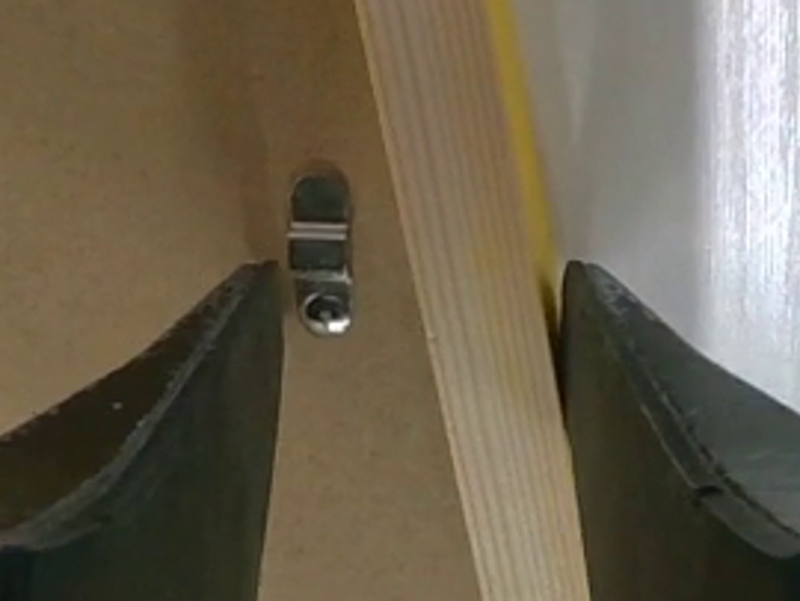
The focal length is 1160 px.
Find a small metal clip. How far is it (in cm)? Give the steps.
Position in the image: (318, 196)
Edge pixels: (319, 167), (319, 336)
Size in the image = 336 − 167 = 169 px
Real size ≈ 2.3 cm
Depth = focal length × real size / size in the image = 1160 × 2.3 / 169 = 15.8 cm
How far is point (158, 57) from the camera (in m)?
0.149
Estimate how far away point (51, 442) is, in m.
0.089
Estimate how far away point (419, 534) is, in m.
0.163
